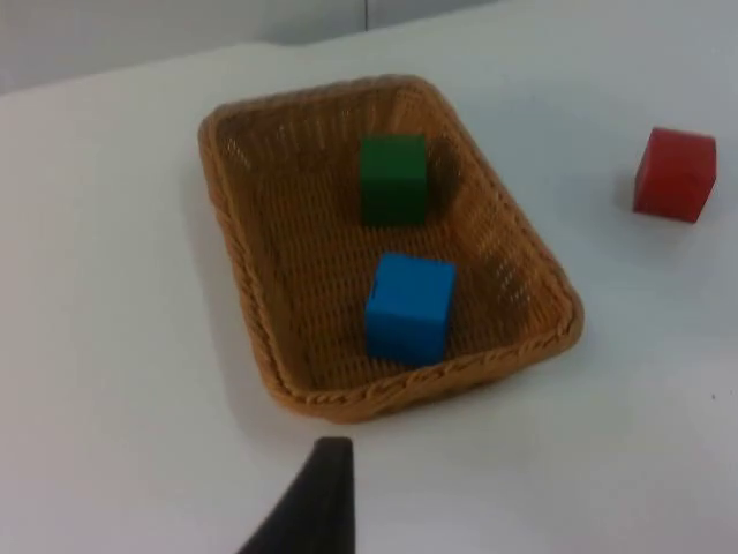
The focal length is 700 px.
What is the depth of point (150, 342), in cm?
48.6
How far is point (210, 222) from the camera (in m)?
0.56
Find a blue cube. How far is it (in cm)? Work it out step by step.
Position in the image: (408, 305)
Edge pixels: (399, 361), (416, 258)
Size in the image = sqrt((416 - 399)**2 + (361 - 258)**2) = 104 px
True size ~ 6.8 cm
Distance = focal length * true size / size in the image = 700 * 6.8 / 104 = 45.8 cm
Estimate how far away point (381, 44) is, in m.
0.73
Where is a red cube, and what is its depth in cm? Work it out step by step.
Position in the image: (675, 178)
Edge pixels: (668, 216), (684, 131)
Size in the image = sqrt((684 - 668)**2 + (216 - 131)**2) = 86 px
True size ~ 6.7 cm
Distance = focal length * true size / size in the image = 700 * 6.7 / 86 = 54.5 cm
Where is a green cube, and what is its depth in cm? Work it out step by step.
Position in the image: (393, 179)
Edge pixels: (393, 135), (393, 224)
Size in the image = 224 - 135 = 89 px
True size ~ 6.7 cm
Distance = focal length * true size / size in the image = 700 * 6.7 / 89 = 52.7 cm
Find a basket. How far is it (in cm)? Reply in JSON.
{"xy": [280, 155], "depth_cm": 57.8}
